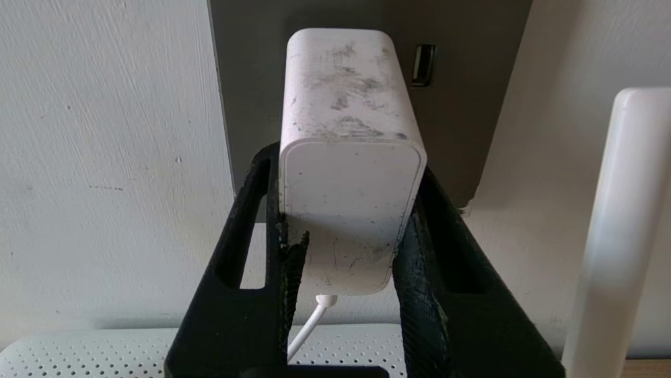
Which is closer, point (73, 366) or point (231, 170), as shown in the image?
point (231, 170)

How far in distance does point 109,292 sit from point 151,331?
26mm

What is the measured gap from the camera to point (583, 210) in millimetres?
184

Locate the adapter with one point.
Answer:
[348, 159]

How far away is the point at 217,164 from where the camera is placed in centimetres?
15.4

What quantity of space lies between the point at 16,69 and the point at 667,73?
0.212 meters

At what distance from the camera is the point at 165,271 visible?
0.602 ft

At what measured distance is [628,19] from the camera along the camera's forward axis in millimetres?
139

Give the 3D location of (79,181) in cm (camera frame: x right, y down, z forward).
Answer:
(-9.5, -0.3, 15.3)

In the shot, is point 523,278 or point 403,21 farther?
point 523,278

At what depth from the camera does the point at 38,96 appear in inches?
5.23

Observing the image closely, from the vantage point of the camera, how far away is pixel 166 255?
0.178m

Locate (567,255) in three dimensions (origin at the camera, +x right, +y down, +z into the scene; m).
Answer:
(0.101, 0.029, 0.200)

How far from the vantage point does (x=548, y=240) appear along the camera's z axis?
0.632ft

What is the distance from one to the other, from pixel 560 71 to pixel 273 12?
9.6cm

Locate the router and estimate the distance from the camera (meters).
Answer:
(83, 366), 0.180 meters

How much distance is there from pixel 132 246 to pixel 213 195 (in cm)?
4.5

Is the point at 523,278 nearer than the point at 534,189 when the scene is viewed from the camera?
No

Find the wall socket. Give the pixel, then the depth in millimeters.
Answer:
(473, 64), 128 millimeters

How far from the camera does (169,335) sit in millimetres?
193
